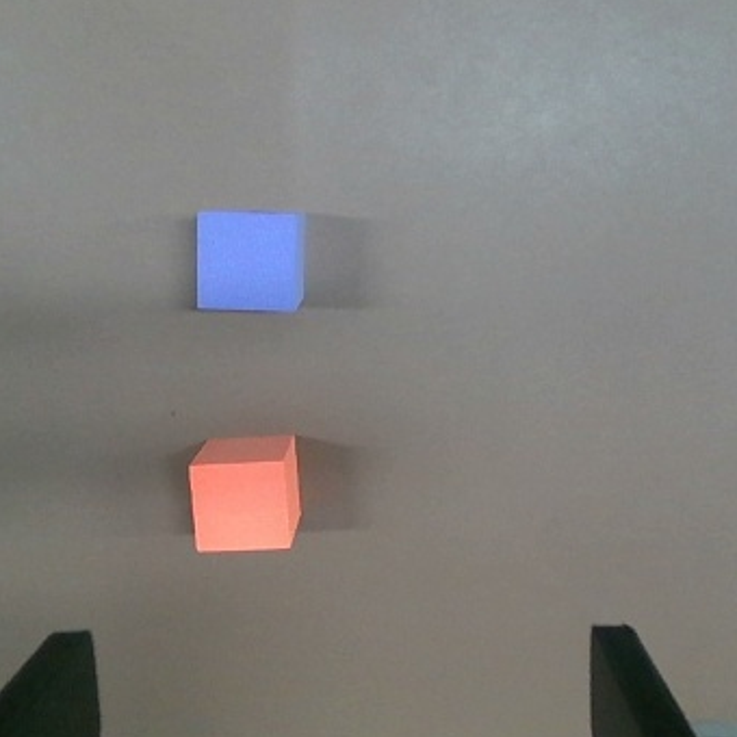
To line up with the gripper, the orange block at column 248, row 508 should be shifted sideways, as seen in the image, to the right.
To line up with the gripper, the sky-blue block at column 248, row 248 must be moved to the right in this image.
Vertical direction in the photo, the orange block at column 248, row 508 to the sky-blue block at column 248, row 248: up.
